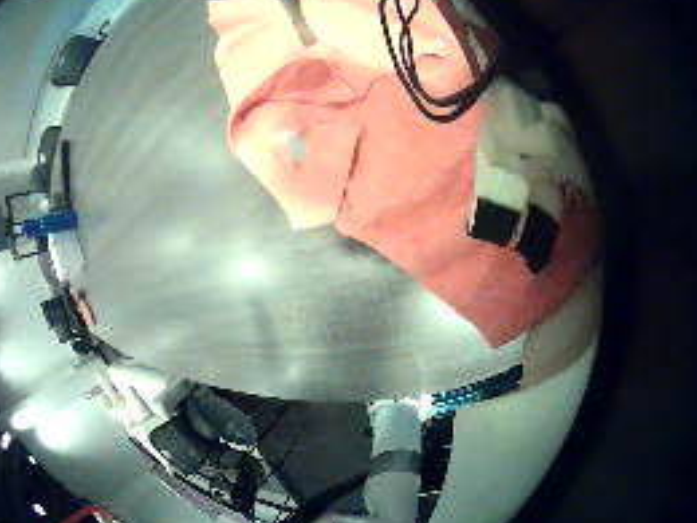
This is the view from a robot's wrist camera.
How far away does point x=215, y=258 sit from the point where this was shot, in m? It's 0.251 m away.
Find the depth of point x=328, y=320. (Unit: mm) Somewhere near 261 mm.
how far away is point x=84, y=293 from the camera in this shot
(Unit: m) It's 0.326 m away.
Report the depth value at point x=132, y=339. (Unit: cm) 32.8 cm or so.
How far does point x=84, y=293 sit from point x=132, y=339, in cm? Best guess: 47.1 cm.
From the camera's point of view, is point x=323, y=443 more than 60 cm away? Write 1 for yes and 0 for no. 1
